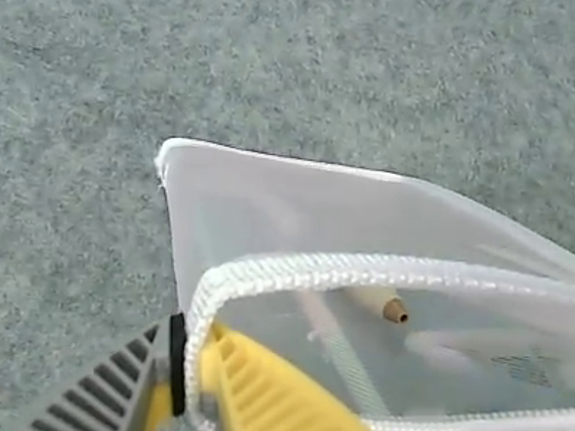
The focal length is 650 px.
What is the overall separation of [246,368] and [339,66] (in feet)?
0.840

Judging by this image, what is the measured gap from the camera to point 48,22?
0.995 feet

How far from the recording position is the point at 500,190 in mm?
370

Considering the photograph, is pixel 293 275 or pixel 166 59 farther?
pixel 166 59

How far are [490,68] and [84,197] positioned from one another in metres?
0.233

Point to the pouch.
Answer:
(347, 217)

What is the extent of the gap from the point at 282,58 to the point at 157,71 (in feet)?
0.215

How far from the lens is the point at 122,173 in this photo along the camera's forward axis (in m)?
0.304

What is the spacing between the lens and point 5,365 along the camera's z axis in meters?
0.276

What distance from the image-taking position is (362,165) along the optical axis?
1.134 feet

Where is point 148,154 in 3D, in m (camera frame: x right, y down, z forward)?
(-0.067, -0.030, 0.310)

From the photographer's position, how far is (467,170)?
0.365 meters

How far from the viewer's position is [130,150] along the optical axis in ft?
1.008

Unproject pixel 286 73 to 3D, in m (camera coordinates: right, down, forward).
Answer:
(-0.001, -0.073, 0.339)

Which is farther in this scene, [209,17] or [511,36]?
[511,36]

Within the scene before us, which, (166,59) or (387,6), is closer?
(166,59)

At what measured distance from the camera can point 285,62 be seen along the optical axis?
0.340m

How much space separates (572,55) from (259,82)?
189 mm
